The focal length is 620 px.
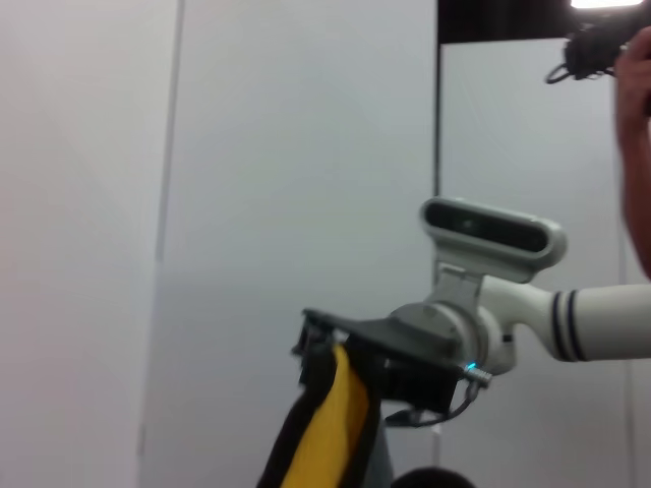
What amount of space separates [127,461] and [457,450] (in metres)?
0.590

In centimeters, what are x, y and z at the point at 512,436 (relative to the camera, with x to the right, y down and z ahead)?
(34.9, 34.4, 112.7)

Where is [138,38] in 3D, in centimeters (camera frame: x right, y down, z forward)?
(-25.1, -29.2, 87.4)

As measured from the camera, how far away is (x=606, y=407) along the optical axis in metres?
1.113

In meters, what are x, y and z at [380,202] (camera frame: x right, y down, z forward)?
(0.089, -0.063, 0.882)

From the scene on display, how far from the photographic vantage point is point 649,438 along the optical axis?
42.93 inches

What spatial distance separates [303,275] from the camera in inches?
34.73

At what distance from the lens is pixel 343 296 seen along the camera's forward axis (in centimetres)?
86.8

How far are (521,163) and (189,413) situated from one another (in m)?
0.818

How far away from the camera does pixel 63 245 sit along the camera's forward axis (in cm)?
72.4

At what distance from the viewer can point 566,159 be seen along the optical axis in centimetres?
125.1

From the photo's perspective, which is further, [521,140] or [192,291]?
[521,140]

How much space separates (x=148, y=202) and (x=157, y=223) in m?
0.039

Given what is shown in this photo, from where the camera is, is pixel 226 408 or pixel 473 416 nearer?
pixel 226 408

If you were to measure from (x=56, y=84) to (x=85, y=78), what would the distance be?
5.7 centimetres

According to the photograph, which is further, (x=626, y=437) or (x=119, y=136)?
(x=626, y=437)

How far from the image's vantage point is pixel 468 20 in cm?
331.6

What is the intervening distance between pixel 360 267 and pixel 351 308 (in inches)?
2.31

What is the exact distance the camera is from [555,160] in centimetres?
125.5

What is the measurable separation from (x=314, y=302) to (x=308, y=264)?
0.055 m

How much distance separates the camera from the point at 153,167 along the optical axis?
0.911 m
